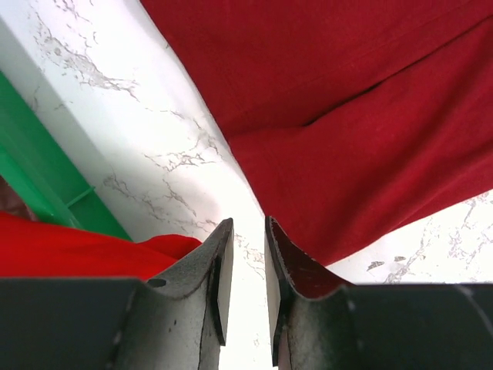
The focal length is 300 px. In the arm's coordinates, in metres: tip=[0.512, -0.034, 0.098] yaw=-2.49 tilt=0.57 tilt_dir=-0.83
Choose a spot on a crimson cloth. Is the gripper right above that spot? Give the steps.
Crimson cloth: at (351, 105)
Where the gripper would land: (254, 179)
Offset right in the picture ≈ 0.064 m
Offset up in the picture ≈ 0.053 m
Picture right, in the arm's axes = (cos(yaw), sin(yaw)) = (cos(-2.49), sin(-2.49)) = (-0.795, -0.606)
Picture up, in the arm's axes = (-sin(yaw), cos(yaw)) = (0.606, -0.795)
Move = offset right × picture right + offset up × picture up = 0.064 × (-0.795, -0.606) + 0.053 × (0.606, -0.795) = (-0.019, -0.081) m
Target = tip + move = (0.512, -0.034) + (-0.019, -0.081) = (0.493, -0.115) m
Length of the move = √((-0.019)² + (-0.081)²) = 0.083 m
Lined up (within 0.02 m)? 0.083 ≥ 0.02, so no
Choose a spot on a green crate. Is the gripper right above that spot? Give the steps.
Green crate: at (35, 181)
Where the gripper would land: (254, 179)
Offset right in the picture ≈ -0.117 m
Offset up in the picture ≈ 0.016 m
Picture right, in the arm's axes = (cos(yaw), sin(yaw)) = (cos(-2.49), sin(-2.49)) = (-0.795, -0.606)
Picture up, in the arm's axes = (-sin(yaw), cos(yaw)) = (0.606, -0.795)
Move = offset right × picture right + offset up × picture up = -0.117 × (-0.795, -0.606) + 0.016 × (0.606, -0.795) = (0.103, 0.058) m
Target = tip + move = (0.512, -0.034) + (0.103, 0.058) = (0.615, 0.024) m
Length of the move = √(0.103² + 0.058²) = 0.118 m
Lined up (within 0.02 m)? 0.118 ≥ 0.02, so no
